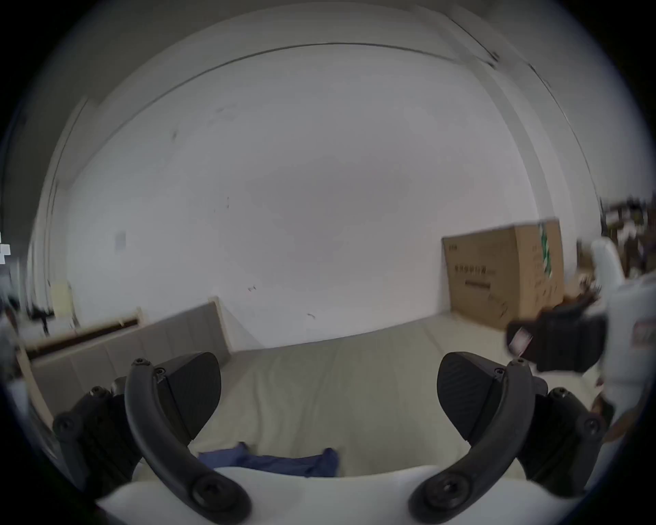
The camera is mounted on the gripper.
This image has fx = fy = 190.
3D distance between pixel (x=492, y=270) and pixel (x=264, y=180) = 136.7 cm
3D distance between pixel (x=201, y=270) and pixel (x=193, y=261) = 9.0 cm
3D distance between pixel (x=273, y=104) and pixel (x=323, y=284) = 135.5 cm
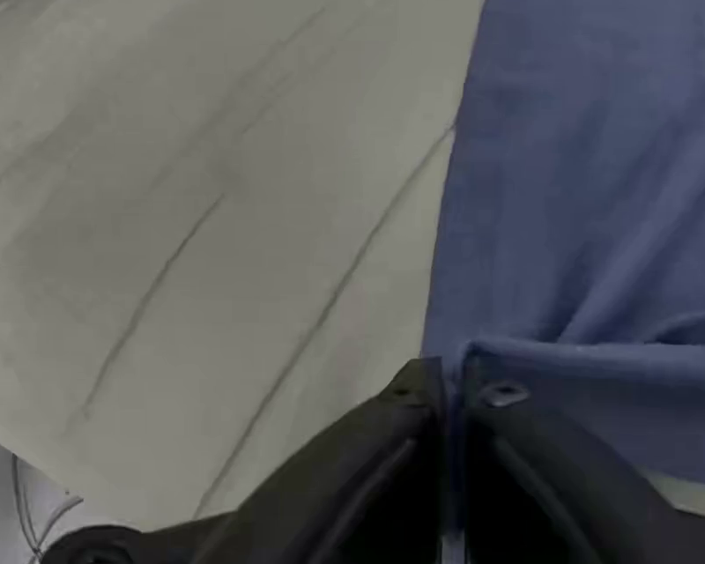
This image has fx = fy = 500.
3D distance between pixel (x=129, y=442) and pixel (x=680, y=260) = 20.2 cm
3D distance between pixel (x=382, y=426) and pixel (x=595, y=363) = 9.2 cm
3D distance between pixel (x=291, y=405) and pixel (x=264, y=237) = 5.9 cm
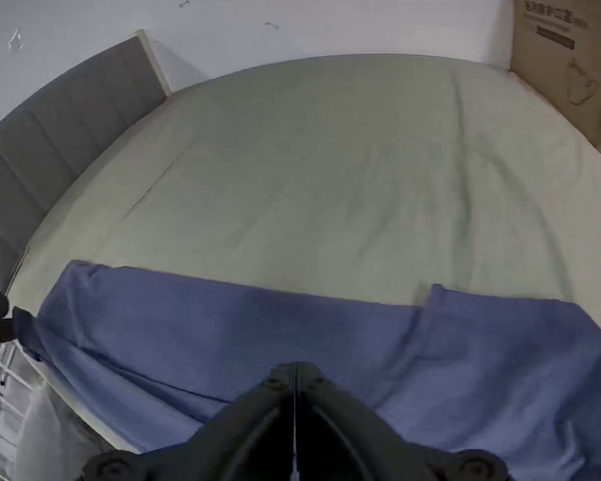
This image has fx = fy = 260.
3D distance between pixel (x=423, y=201) and pixel (x=400, y=365) = 17.9 cm
3D distance between pixel (x=310, y=136) and pixel (x=166, y=425) = 41.9 cm
3D distance between pixel (x=199, y=440) and pixel (x=310, y=360) = 14.4 cm
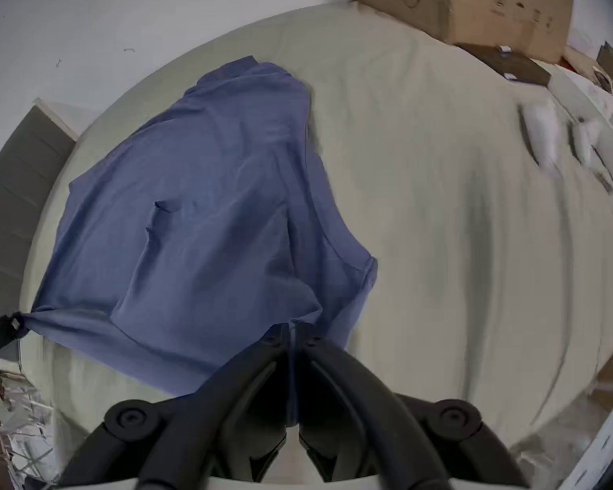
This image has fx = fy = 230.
3D distance between pixel (x=120, y=102) and pixel (x=332, y=142) = 96.2 cm
3D distance between pixel (x=188, y=198) and pixel (x=414, y=327) = 26.3 cm
3D distance between pixel (x=364, y=111) and pixel (x=333, y=315) = 22.6 cm
